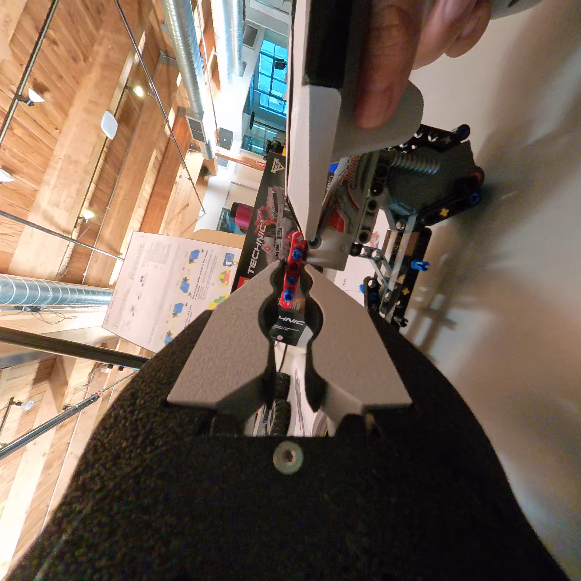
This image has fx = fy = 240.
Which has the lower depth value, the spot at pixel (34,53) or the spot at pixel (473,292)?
spot at pixel (473,292)
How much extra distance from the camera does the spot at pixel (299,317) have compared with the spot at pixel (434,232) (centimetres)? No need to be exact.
25
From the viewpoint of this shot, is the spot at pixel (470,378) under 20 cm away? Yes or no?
Yes.
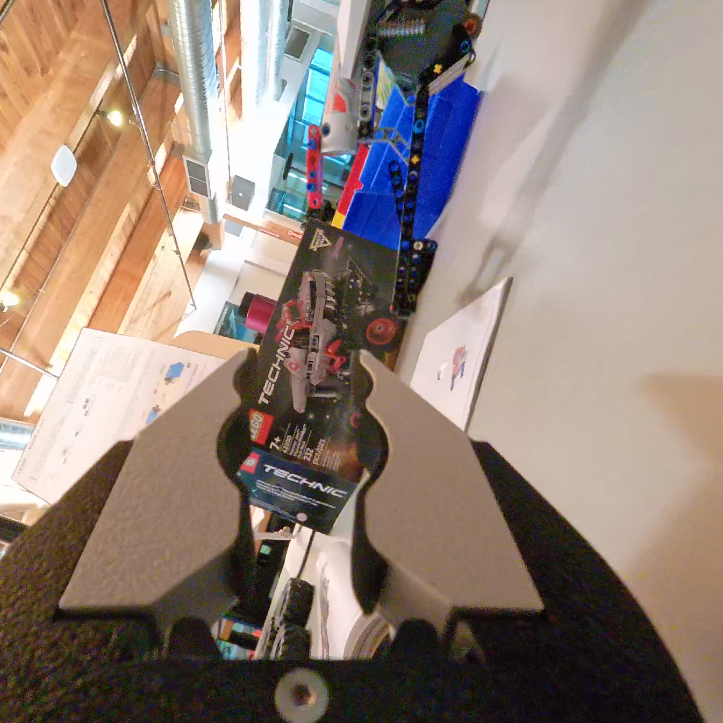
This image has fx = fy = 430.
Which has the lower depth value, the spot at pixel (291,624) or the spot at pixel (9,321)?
spot at pixel (291,624)
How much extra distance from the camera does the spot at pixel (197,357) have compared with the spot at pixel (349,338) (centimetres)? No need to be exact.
14
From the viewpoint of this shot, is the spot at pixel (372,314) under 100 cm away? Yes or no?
Yes.
